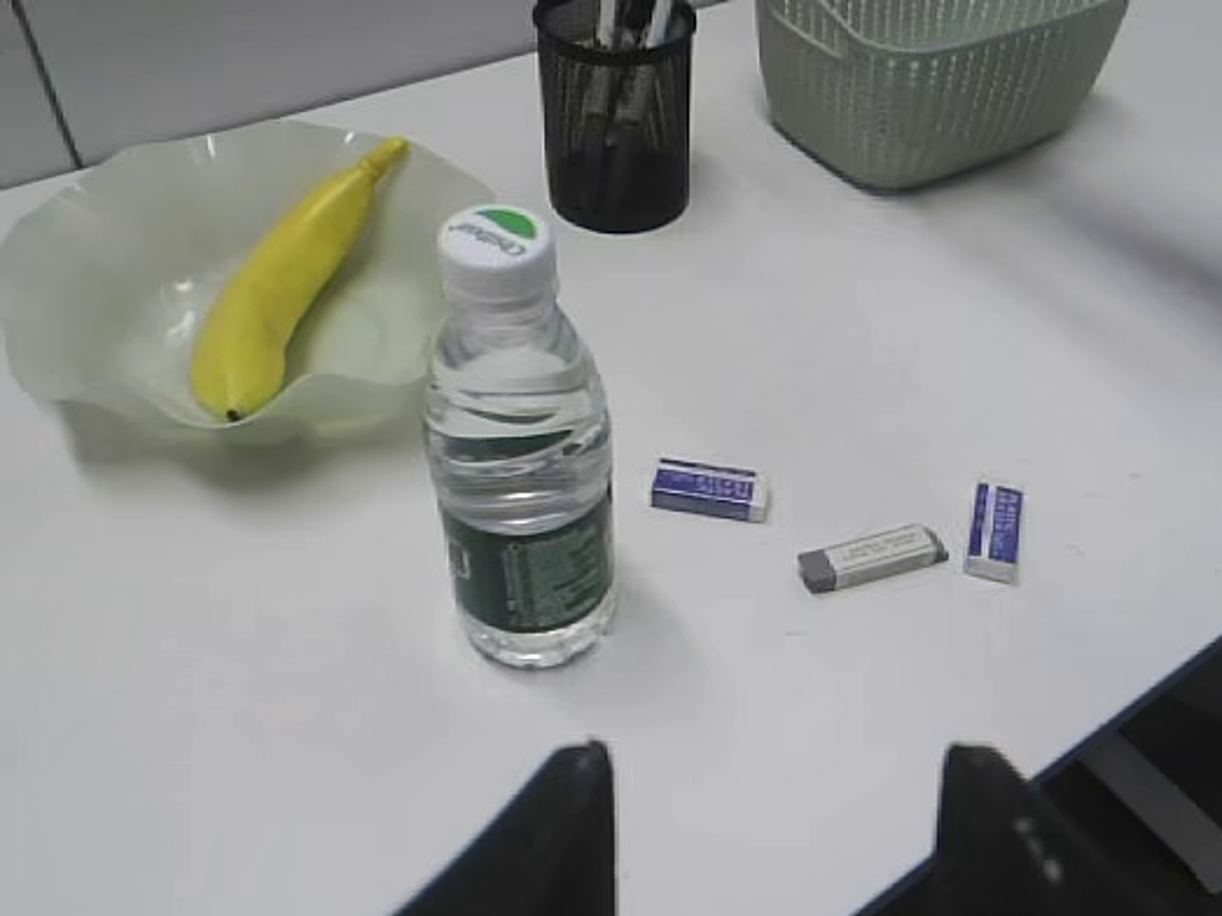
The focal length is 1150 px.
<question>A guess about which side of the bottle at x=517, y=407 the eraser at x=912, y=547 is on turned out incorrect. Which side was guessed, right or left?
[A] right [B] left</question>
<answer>[B] left</answer>
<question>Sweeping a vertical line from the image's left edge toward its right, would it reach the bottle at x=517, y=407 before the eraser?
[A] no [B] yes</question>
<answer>[B] yes</answer>
